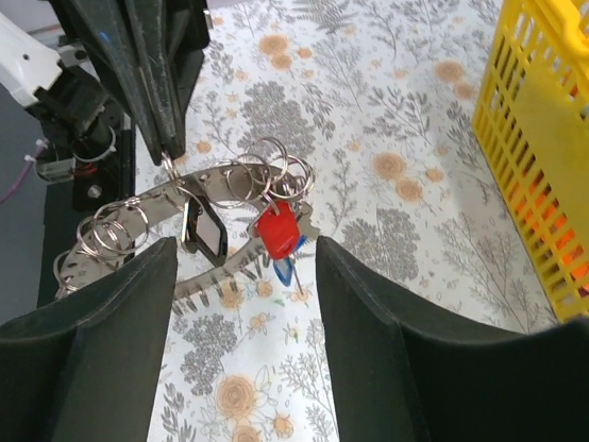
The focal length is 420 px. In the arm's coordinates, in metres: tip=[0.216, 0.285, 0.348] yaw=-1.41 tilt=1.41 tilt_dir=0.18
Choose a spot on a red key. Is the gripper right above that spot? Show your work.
Red key: pixel (281, 223)
Spot straight below the gripper: (293, 371)
Gap right in the picture: about 0.011 m (measured in the arm's xy plane; from this camera angle, the point appears left of the landing spot)
Gap up in the picture: about 0.019 m
Picture right, in the arm's axes = (cos(yaw), sin(yaw)) = (cos(-1.41), sin(-1.41)) = (0.160, -0.987)
Picture up, in the arm's axes = (-sin(yaw), cos(yaw)) = (0.987, 0.160)
Move = gap right * picture right + gap up * picture up = 0.011 * (0.160, -0.987) + 0.019 * (0.987, 0.160) = (0.021, -0.008) m
Target = tip + move = (0.216, 0.285) + (0.021, -0.008) = (0.237, 0.277) m
Distance to move = sqrt(0.021^2 + (-0.008)^2) = 0.022 m
Lined up (within 0.02 m)? 0.022 >= 0.02, so no
